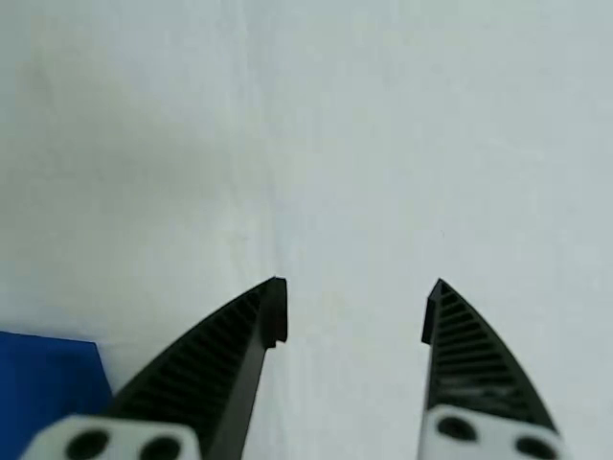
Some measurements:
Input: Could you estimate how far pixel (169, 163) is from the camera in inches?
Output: 9.0 in
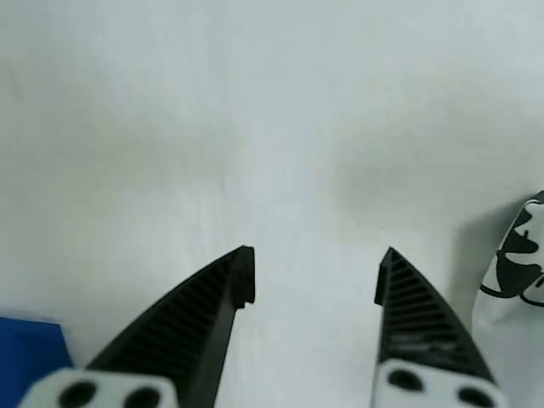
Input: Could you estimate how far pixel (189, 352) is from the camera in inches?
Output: 3.4 in
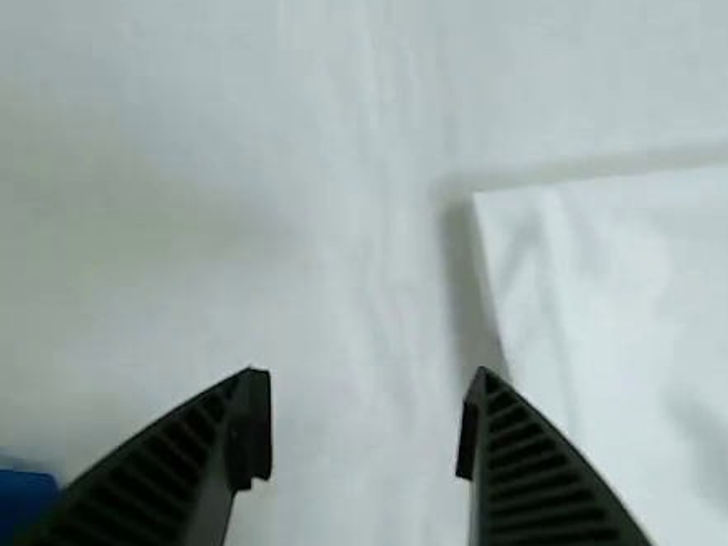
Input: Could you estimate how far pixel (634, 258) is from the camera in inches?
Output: 6.9 in
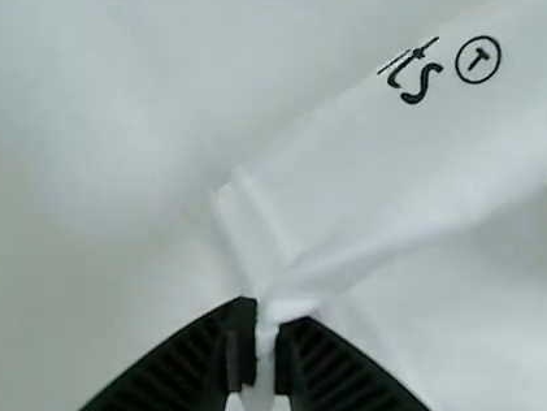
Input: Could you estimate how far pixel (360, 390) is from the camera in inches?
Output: 4.0 in
